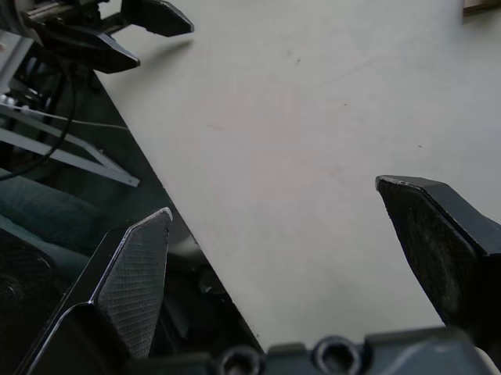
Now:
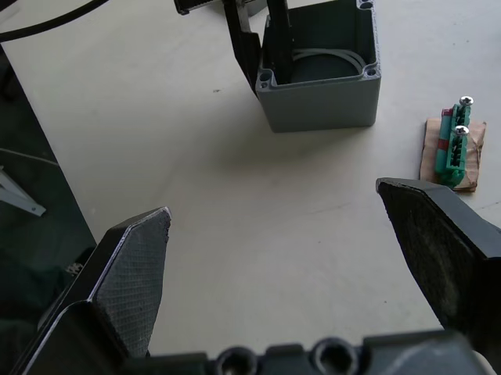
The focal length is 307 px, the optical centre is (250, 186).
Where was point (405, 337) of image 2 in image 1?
on the gripper
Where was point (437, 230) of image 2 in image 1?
on the gripper
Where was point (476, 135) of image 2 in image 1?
out of view
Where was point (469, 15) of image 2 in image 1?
out of view
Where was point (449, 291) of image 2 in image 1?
on the gripper
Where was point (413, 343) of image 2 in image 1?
on the gripper
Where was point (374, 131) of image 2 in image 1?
out of view
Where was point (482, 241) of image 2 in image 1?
on the gripper
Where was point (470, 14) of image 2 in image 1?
out of view
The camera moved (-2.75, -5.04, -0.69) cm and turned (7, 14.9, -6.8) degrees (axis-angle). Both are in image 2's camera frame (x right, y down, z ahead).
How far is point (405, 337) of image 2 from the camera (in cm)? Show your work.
Match in image 1: it moves with the camera, so can't triangulate
Depth ≈ 4.9 cm
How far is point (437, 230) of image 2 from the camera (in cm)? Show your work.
Match in image 1: it moves with the camera, so can't triangulate
Depth ≈ 7.2 cm
